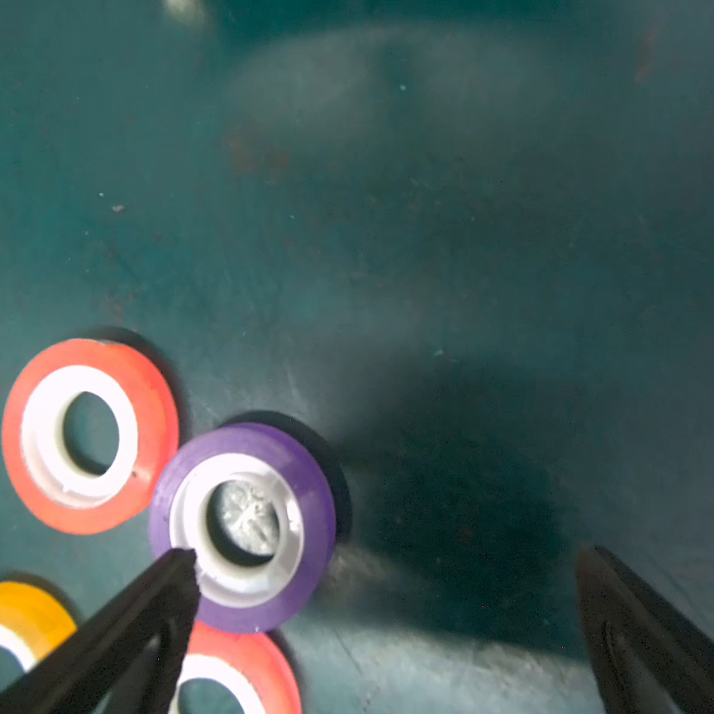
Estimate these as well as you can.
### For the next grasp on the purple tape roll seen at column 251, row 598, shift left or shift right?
I'm going with left.

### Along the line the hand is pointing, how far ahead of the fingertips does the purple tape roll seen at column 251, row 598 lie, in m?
Something like 0.008 meters.

